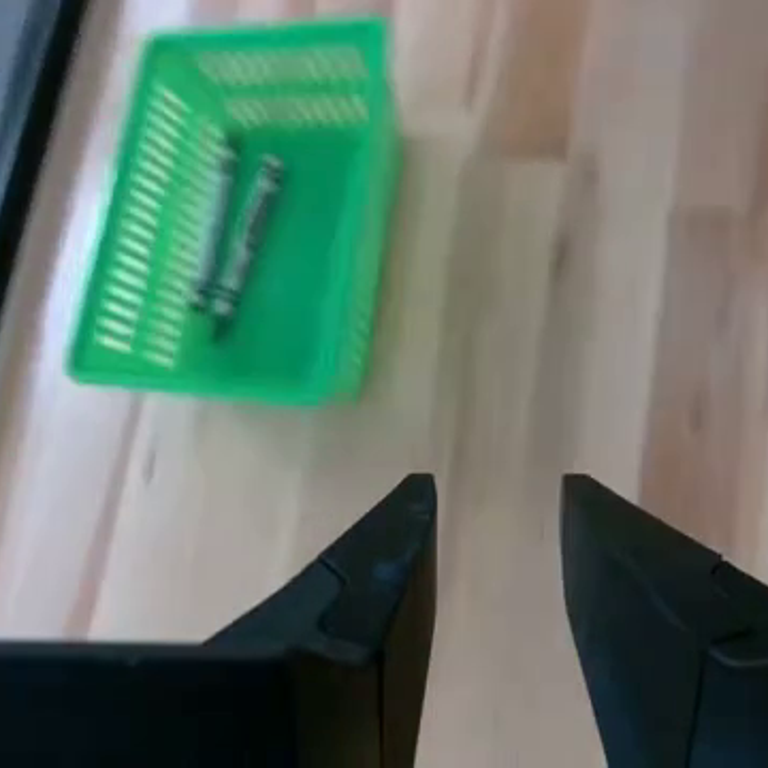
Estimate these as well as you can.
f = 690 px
In the photo, the grey crayon located at 227,295 is found to the left of the gripper.
The planar move that aligns the end effector with the green basket located at 282,86 is 80 mm to the left and 77 mm up.
The green basket located at 282,86 lies ahead of the gripper tips, along the gripper axis, by 228 mm.
Moving straight along its axis, the tool tip reaches the level of the grey crayon located at 227,295 after 207 mm.
